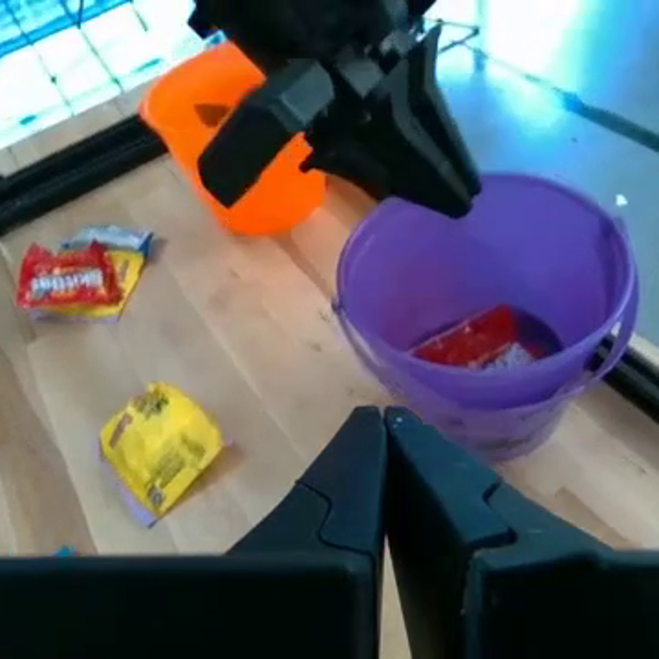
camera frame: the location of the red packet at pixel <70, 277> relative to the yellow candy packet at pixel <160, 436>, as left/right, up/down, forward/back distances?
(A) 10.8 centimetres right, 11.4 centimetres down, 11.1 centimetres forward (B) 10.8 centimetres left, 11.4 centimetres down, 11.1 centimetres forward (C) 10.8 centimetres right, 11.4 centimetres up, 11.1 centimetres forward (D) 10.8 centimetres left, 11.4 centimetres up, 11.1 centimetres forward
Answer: D
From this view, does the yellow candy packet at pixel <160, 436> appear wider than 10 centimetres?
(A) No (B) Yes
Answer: A
